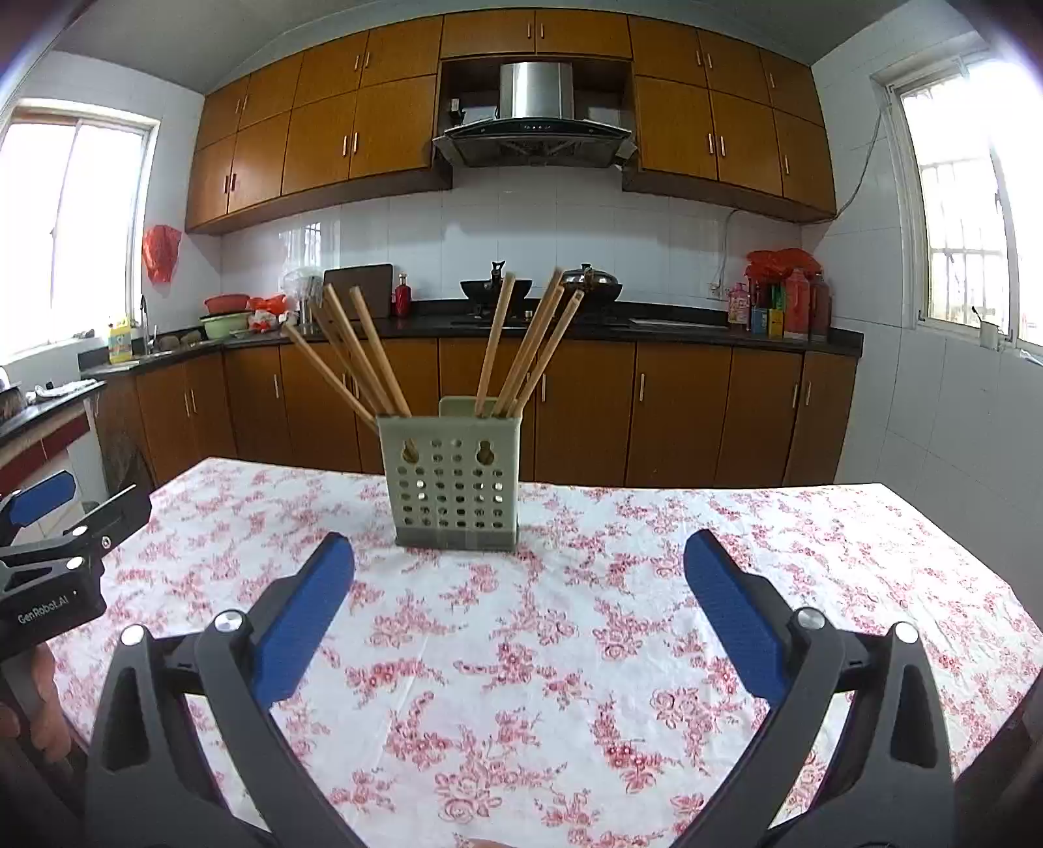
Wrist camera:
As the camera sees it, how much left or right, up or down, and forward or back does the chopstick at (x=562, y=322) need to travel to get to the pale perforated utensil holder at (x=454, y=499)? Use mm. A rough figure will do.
94 mm to the left, 147 mm down, 84 mm forward
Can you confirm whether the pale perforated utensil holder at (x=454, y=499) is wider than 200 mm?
no
